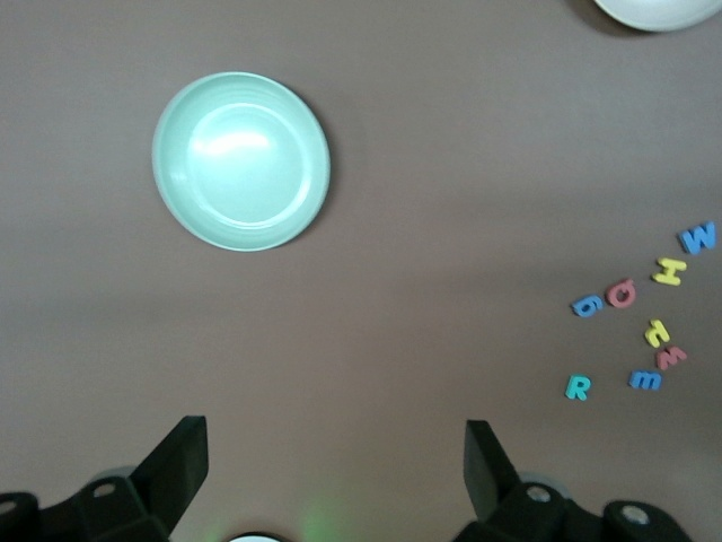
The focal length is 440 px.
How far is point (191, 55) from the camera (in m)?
0.49
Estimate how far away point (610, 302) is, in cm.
55.9
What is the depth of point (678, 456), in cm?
62.6
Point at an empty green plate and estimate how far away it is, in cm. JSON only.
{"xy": [243, 162], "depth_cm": 51.6}
